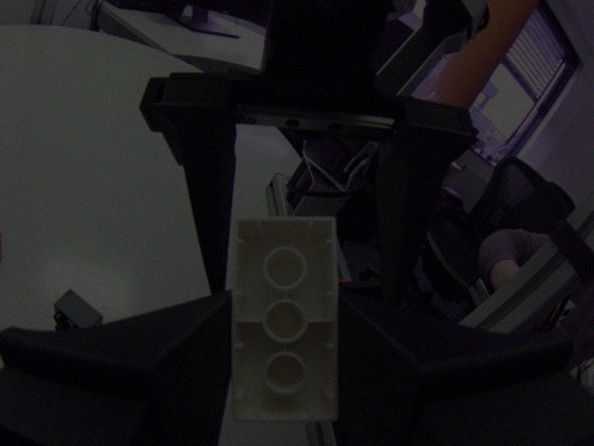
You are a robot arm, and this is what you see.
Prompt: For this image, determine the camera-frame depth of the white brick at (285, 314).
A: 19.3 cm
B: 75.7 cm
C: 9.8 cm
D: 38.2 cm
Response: C

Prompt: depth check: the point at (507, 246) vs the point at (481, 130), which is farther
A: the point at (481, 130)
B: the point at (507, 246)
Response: A

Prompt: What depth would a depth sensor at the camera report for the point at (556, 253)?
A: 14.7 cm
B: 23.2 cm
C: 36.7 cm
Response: A

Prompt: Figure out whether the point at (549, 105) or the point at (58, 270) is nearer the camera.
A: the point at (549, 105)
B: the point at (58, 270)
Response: B

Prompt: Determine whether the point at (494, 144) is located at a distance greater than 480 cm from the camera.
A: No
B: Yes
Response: A

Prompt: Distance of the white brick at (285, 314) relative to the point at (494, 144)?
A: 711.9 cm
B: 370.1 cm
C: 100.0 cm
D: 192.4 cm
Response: B

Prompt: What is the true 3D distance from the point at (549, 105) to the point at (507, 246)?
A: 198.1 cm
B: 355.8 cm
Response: B

